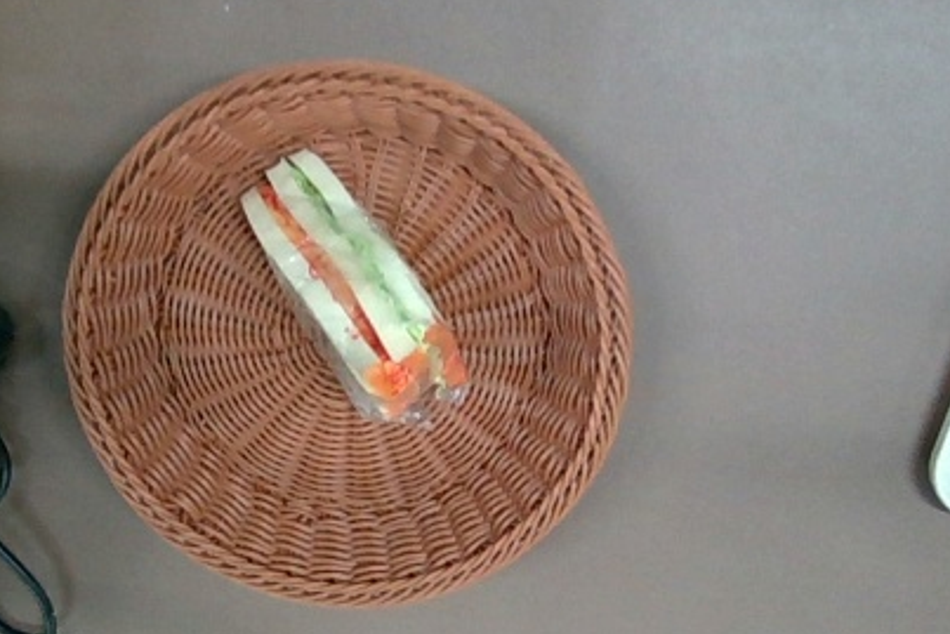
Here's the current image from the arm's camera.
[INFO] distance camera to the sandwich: 427 millimeters
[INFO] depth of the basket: 523 millimeters
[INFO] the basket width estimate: 296 millimeters
